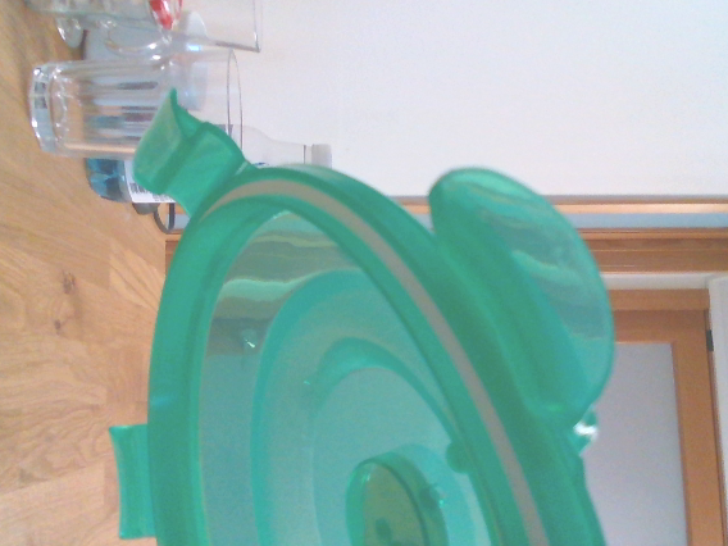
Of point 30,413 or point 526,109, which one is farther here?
point 526,109

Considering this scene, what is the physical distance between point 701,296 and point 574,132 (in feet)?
7.689

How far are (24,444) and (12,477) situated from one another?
0.026m

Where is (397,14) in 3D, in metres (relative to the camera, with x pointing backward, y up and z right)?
(-0.720, 0.241, 0.032)

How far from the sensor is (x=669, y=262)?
109.30 inches

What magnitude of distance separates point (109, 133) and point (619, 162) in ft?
2.201

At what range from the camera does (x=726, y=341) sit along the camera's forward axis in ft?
9.528

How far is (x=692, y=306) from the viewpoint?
300.5cm

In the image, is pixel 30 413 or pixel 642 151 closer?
pixel 30 413

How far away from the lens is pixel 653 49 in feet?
2.604

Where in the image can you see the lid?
(350, 400)

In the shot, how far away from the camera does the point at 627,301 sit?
9.863ft

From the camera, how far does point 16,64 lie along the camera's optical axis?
1.703 feet

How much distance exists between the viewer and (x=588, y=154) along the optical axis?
97.9cm

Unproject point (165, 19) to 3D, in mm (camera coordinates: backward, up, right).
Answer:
(-539, 175, -137)

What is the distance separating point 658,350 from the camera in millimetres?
2987

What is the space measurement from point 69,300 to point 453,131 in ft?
1.576

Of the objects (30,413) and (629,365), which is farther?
(629,365)
